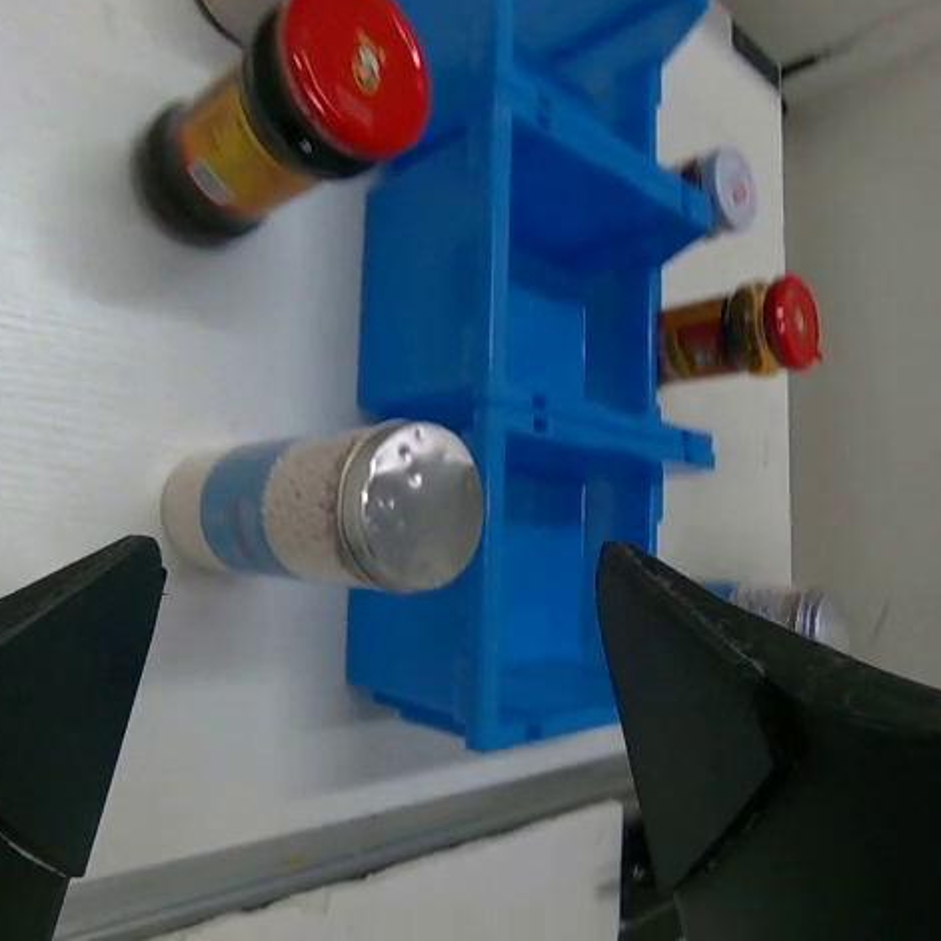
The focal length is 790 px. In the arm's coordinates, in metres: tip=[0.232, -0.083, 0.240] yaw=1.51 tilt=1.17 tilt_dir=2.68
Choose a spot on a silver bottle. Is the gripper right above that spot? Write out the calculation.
Silver bottle: at (326, 508)
Where the gripper would land: (9, 562)
Error right in the image: about 0.061 m
Error up in the image: about 0.018 m
Image right, in the arm's axes = (cos(yaw), sin(yaw)) = (cos(1.51), sin(1.51)) = (0.061, 0.998)
Image up, in the arm's axes = (-sin(yaw), cos(yaw)) = (-0.998, 0.061)
Move = error right * image right + error up * image up = 0.061 * (0.061, 0.998) + 0.018 * (-0.998, 0.061) = (-0.014, 0.062) m
Goal = tip + move = (0.232, -0.083) + (-0.014, 0.062) = (0.218, -0.021) m
Distance to move = sqrt((-0.014)^2 + 0.062^2) = 0.064 m
Lined up (within 0.02 m)? 0.064 >= 0.02, so no
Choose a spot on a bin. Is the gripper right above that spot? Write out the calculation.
Bin: at (546, 284)
Where the gripper would land: (9, 562)
Error right in the image: about 0.335 m
Error up in the image: about 0.197 m
Image right, in the arm's axes = (cos(yaw), sin(yaw)) = (cos(1.51), sin(1.51)) = (0.061, 0.998)
Image up, in the arm's axes = (-sin(yaw), cos(yaw)) = (-0.998, 0.061)
Move = error right * image right + error up * image up = 0.335 * (0.061, 0.998) + 0.197 * (-0.998, 0.061) = (-0.176, 0.346) m
Goal = tip + move = (0.232, -0.083) + (-0.176, 0.346) = (0.056, 0.263) m
Distance to move = sqrt((-0.176)^2 + 0.346^2) = 0.388 m
Lined up (within 0.02 m)? 0.388 >= 0.02, so no
